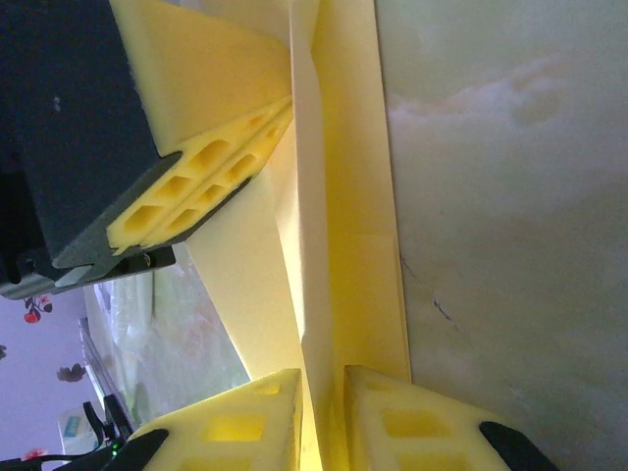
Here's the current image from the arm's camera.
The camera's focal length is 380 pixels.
### camera to the paper at column 344, row 196 distance pls
3.7 inches.

### Depth estimate for the spot at pixel column 343, row 183, please.
3.7 inches.

### Does the spot at pixel column 258, row 43 or the spot at pixel column 548, row 433 sit farther from the camera?
The spot at pixel column 258, row 43.

### Has the spot at pixel column 379, row 361 got more than 2 inches of space between it and the camera?
Yes.

